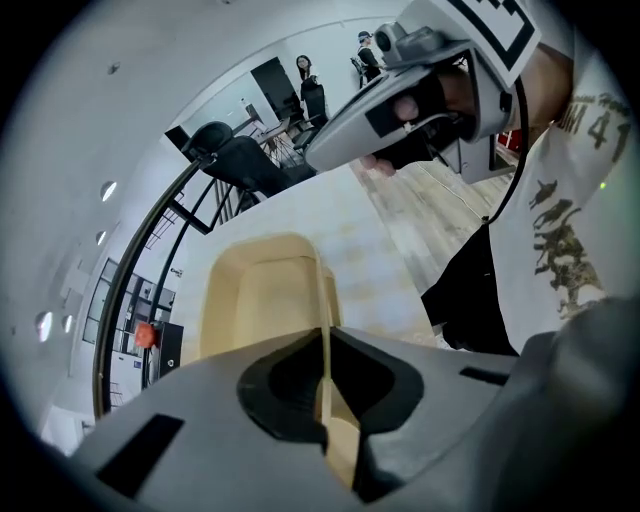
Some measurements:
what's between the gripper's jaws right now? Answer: the jaws are closed around the edge of a thin, pale yellow piece that looks like plastic.
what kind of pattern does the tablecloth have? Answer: it has a pale yellow and white checked pattern.
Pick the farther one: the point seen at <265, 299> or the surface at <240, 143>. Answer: surface at <240, 143>
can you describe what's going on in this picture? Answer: a gripper is reaching over a table in a bright, white-walled room, with a pale yellow container in front of it. someone in a white printed shirt stands beside the table holding another grey device. there are black office chairs and a couple of other people in the background.
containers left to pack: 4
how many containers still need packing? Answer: 4 containers
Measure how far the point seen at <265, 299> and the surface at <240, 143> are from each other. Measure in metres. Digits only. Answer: 0.80
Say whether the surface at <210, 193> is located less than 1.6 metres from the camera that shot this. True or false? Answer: False
